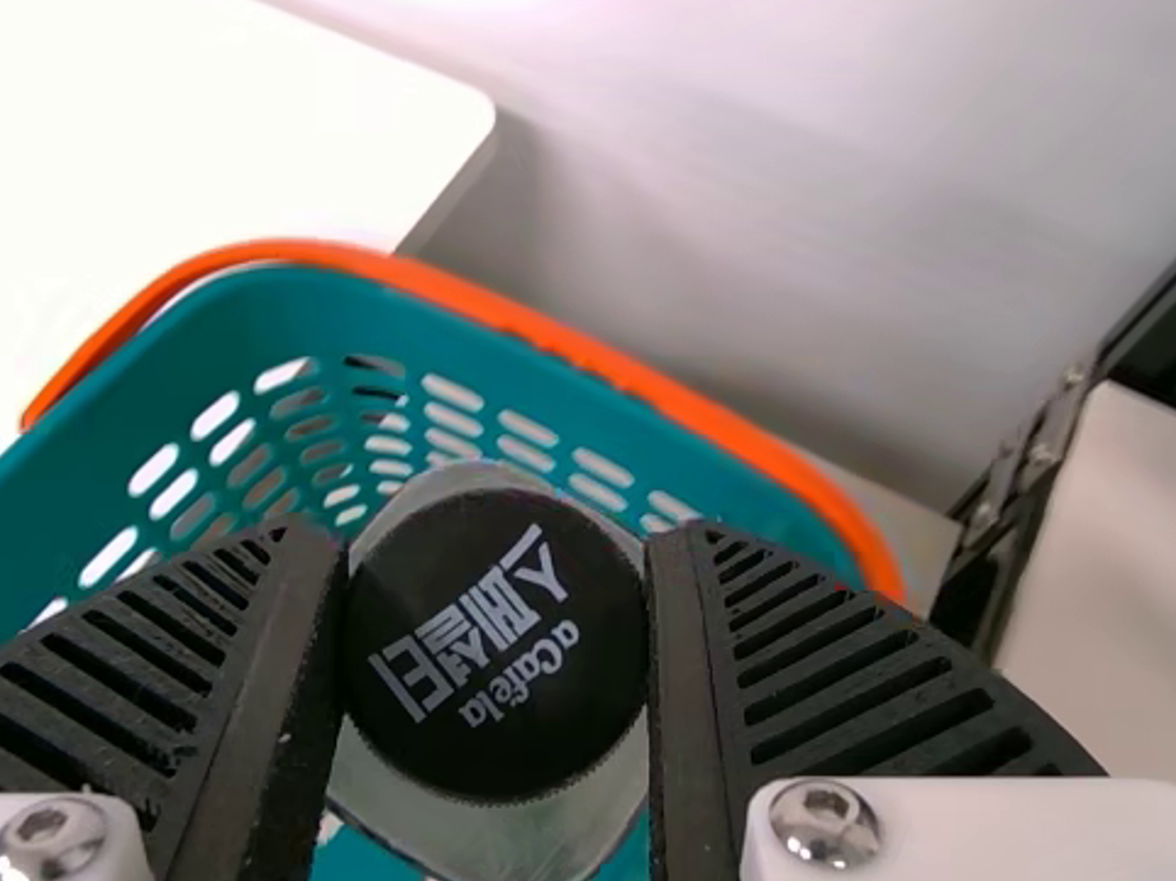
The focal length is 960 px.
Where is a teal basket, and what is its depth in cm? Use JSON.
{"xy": [294, 389], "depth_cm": 38.2}
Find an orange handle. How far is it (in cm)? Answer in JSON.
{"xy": [396, 272], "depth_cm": 34.8}
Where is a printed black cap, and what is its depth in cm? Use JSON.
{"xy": [494, 643], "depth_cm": 11.4}
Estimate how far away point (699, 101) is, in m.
0.595
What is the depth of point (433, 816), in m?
0.133
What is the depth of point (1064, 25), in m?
0.458
